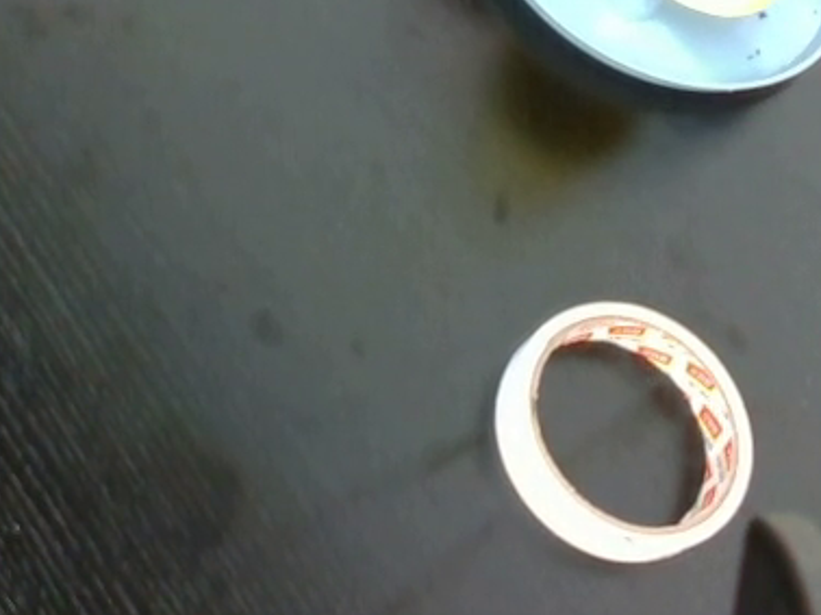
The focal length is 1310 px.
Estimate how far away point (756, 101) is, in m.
0.57
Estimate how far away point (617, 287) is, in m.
0.51
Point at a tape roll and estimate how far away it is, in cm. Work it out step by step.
Location: (626, 327)
Edge pixels: (529, 339), (719, 530)
Span in pixels = sqrt((719 - 529)^2 + (530 - 339)^2) = 269 px
True span: about 9.1 cm
Depth = focal length * true span / span in pixels = 1310 * 9.1 / 269 = 44.3 cm
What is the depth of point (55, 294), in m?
0.44
